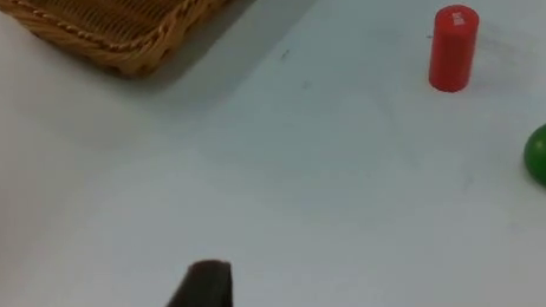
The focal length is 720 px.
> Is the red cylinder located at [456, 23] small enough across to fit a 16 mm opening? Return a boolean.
false
